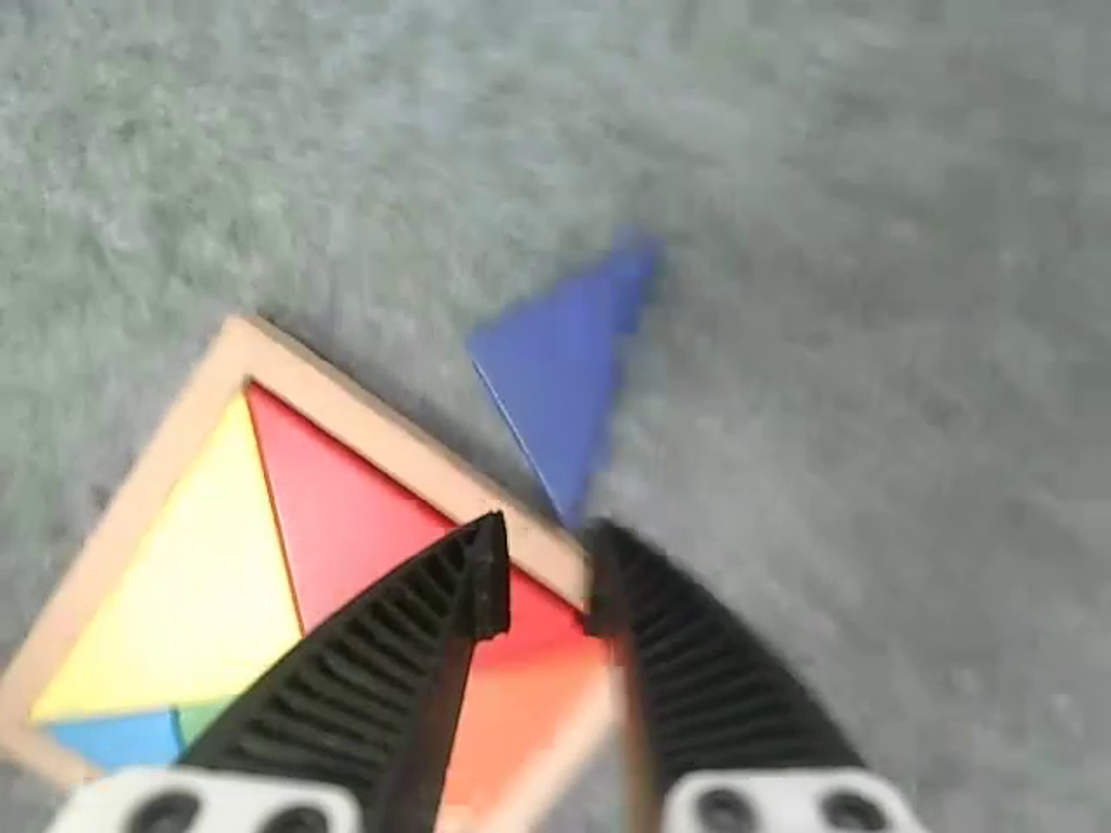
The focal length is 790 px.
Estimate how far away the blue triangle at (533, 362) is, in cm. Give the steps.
Actual size ≈ 3.4 cm
Edges: (468, 345), (617, 384)
Size in pixels = √((617 − 468)² + (384 − 345)²) = 154 px
Depth = focal length × actual size ÷ size in pixels = 790 × 3.4 ÷ 154 = 17.4 cm
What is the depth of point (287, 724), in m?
0.083
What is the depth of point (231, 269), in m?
0.174
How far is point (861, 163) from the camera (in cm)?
16.9
